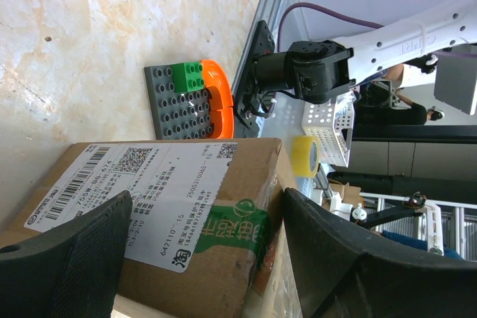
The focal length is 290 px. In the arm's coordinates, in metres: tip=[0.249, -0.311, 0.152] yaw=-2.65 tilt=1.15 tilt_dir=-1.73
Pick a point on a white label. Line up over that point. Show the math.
White label: at (170, 173)
Where the gripper would land: (207, 196)
Error right in the picture ≈ -0.002 m
Error up in the picture ≈ 0.010 m
Picture right, in the arm's axes = (cos(yaw), sin(yaw)) = (cos(-2.65), sin(-2.65)) = (-0.882, -0.472)
Picture up, in the arm's axes = (-sin(yaw), cos(yaw)) = (0.472, -0.882)
Move = error right · picture right + error up · picture up = -0.002 · (-0.882, -0.472) + 0.010 · (0.472, -0.882) = (0.006, -0.008) m
Target = tip + move = (0.249, -0.311) + (0.006, -0.008) = (0.255, -0.319) m
Length of the move = √(0.006² + (-0.008)²) = 0.010 m
Lined up before moving (within 0.02 m)? 0.010 < 0.02, so yes
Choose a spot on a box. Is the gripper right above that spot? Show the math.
Box: at (205, 185)
Where the gripper would land: (207, 196)
Error right in the picture ≈ -0.005 m
Error up in the picture ≈ 0.006 m
Picture right, in the arm's axes = (cos(yaw), sin(yaw)) = (cos(-2.65), sin(-2.65)) = (-0.882, -0.472)
Picture up, in the arm's axes = (-sin(yaw), cos(yaw)) = (0.472, -0.882)
Move = error right · picture right + error up · picture up = -0.005 · (-0.882, -0.472) + 0.006 · (0.472, -0.882) = (0.007, -0.003) m
Target = tip + move = (0.249, -0.311) + (0.007, -0.003) = (0.256, -0.314) m
Length of the move = √(0.007² + (-0.003)²) = 0.008 m
Lined up (within 0.02 m)? 0.008 < 0.02, so yes
